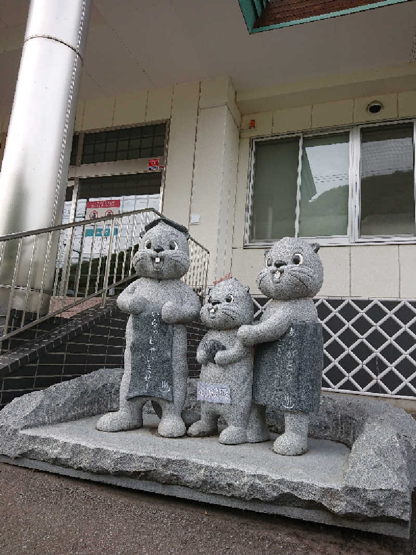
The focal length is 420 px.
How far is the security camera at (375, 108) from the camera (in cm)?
652.7
